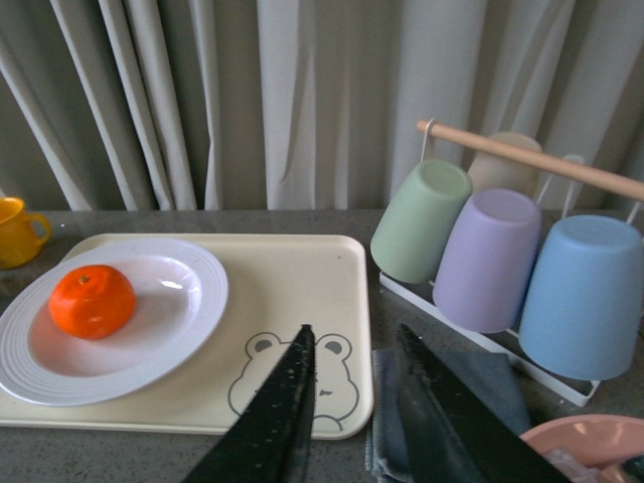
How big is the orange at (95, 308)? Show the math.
Real size ≈ 7.4 cm
Edges: (75, 268), (108, 334)
Size in the image = √((108 − 75)² + (334 − 268)²) = 74 px
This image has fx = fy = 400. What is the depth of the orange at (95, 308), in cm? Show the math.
Depth = focal length × real size ÷ size in the image = 400 × 7.4 ÷ 74 = 40.0 cm
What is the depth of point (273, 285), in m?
0.470
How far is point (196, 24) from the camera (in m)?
0.447
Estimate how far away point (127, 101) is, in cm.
52.2
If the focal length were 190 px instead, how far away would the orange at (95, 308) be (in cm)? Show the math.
Depth = focal length × real size ÷ size in the image = 190 × 7.4 ÷ 74 = 19.0 cm
